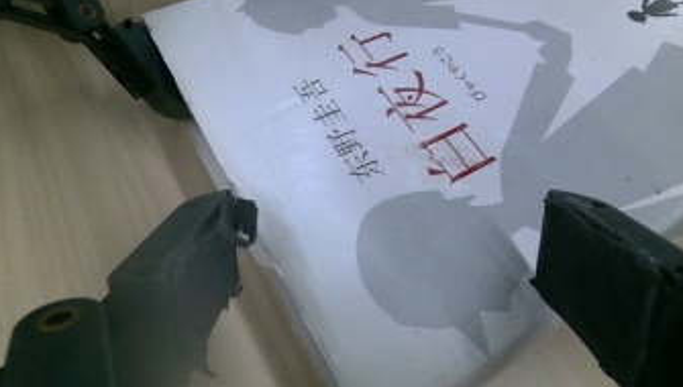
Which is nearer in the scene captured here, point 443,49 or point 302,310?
point 302,310

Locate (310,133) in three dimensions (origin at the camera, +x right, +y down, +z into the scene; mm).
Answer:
(-8, -16, 117)

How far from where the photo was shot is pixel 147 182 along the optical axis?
0.163 metres

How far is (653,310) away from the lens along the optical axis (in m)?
0.065

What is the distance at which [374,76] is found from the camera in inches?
5.24

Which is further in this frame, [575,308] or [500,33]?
[500,33]

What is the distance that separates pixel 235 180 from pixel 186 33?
6.5 cm

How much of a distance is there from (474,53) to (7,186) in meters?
0.170

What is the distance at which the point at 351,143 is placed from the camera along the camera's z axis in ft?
0.380

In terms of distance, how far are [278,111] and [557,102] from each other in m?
0.084

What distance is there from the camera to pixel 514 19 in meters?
0.158

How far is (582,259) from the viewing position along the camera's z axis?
80 mm

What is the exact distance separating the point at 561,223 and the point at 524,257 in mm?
16

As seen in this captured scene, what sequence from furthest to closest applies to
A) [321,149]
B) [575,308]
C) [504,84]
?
[504,84]
[321,149]
[575,308]

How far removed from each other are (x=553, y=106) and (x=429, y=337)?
0.274 feet

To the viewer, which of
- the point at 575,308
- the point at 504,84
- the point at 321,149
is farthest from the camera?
the point at 504,84

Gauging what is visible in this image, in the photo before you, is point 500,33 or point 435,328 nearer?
point 435,328

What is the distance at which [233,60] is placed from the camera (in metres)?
0.135

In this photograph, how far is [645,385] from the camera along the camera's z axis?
0.068 metres

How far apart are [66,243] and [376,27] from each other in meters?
0.127

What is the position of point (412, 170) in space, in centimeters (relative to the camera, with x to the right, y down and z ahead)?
(1.8, -0.6, 11.2)

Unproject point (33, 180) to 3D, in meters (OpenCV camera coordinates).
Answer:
(-0.111, -0.005, 0.161)

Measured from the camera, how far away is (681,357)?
6.5 centimetres
